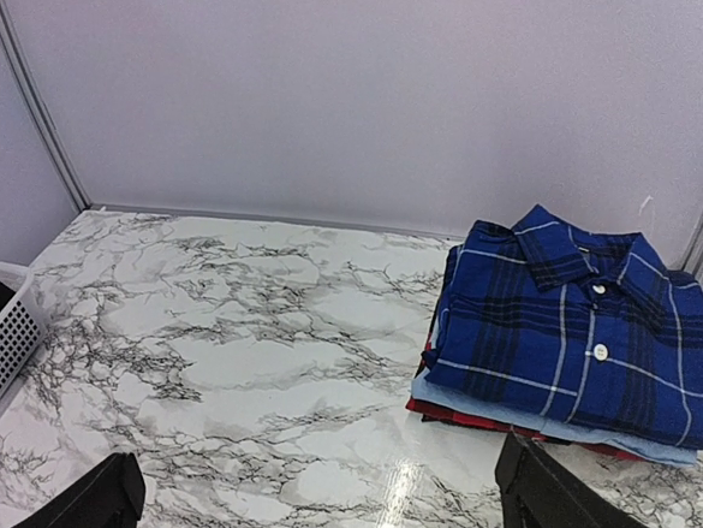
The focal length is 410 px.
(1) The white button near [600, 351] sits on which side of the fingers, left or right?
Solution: right
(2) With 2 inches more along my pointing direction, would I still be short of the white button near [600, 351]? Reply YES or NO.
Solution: YES
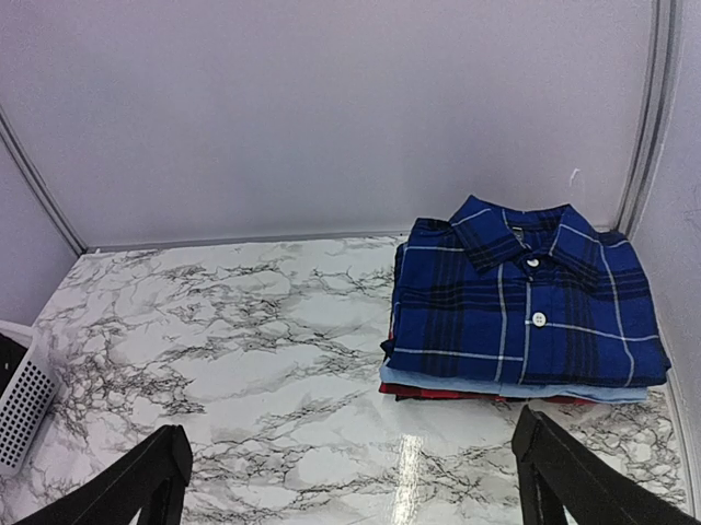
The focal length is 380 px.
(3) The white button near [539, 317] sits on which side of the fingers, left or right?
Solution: right
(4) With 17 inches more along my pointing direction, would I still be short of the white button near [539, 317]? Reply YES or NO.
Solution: NO
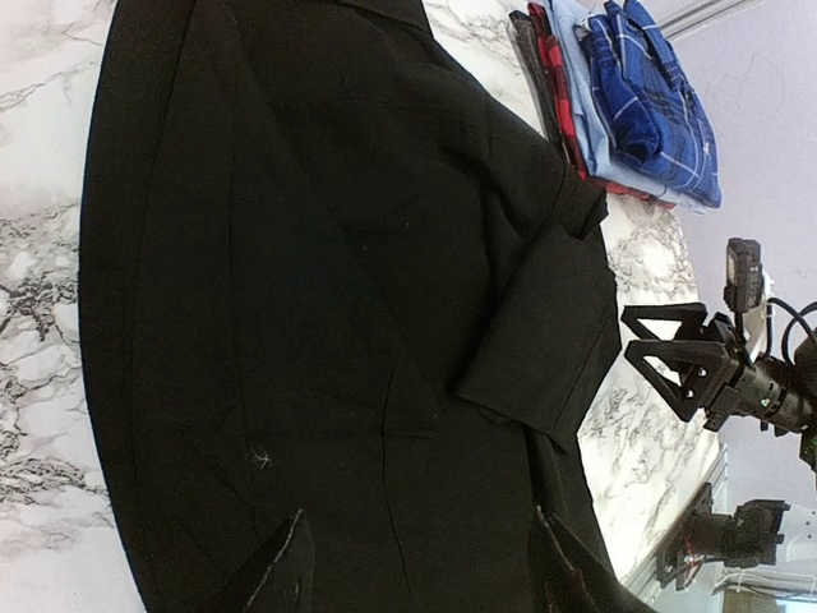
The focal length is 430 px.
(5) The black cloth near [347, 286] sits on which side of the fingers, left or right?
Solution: left
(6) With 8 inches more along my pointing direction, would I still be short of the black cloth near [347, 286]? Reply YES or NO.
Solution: NO
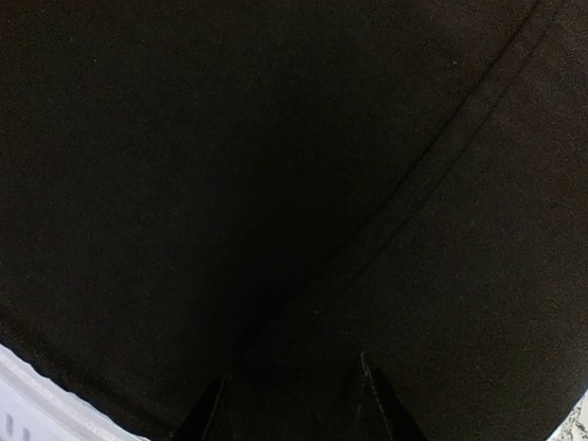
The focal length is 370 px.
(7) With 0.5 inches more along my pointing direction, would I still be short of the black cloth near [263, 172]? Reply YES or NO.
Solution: YES
